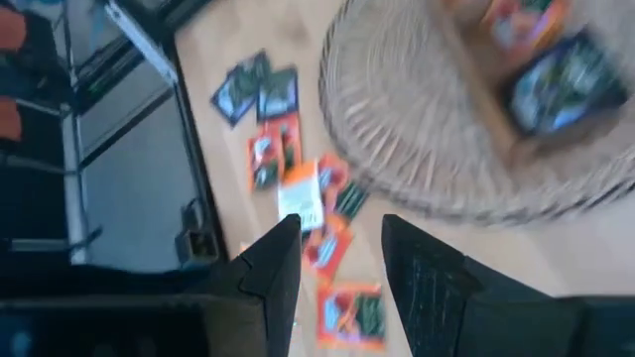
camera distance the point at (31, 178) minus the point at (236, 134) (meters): 1.38
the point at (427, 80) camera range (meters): 0.36
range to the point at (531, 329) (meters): 0.04
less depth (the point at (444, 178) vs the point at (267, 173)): point at (444, 178)
